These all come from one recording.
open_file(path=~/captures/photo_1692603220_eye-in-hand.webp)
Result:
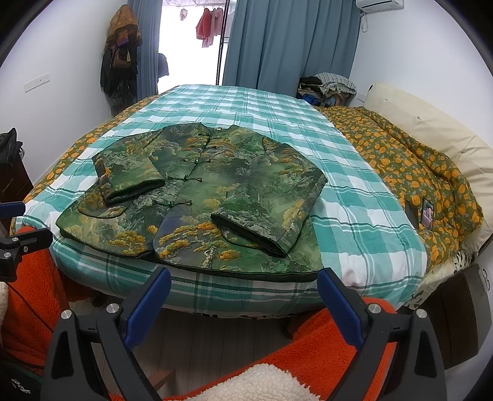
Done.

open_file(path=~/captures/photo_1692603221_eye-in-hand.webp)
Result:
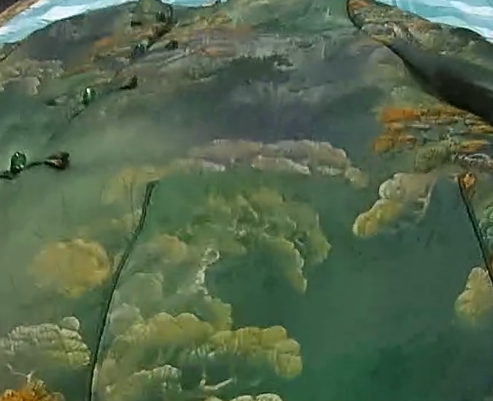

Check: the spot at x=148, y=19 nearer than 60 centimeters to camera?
Yep
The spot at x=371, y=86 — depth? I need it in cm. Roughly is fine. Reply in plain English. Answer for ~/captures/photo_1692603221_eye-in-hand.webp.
Measured from the camera, the spot at x=371, y=86 is 27 centimeters away.
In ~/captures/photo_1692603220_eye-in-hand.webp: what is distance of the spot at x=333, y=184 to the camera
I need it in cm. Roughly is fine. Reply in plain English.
The distance between the lens and the spot at x=333, y=184 is 57 centimeters.
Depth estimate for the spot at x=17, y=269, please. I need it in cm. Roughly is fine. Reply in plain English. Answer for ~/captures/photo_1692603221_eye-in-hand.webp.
The spot at x=17, y=269 appears at a camera distance of 18 centimeters.
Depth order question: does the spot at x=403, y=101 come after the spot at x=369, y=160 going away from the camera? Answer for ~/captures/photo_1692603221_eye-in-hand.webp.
Yep
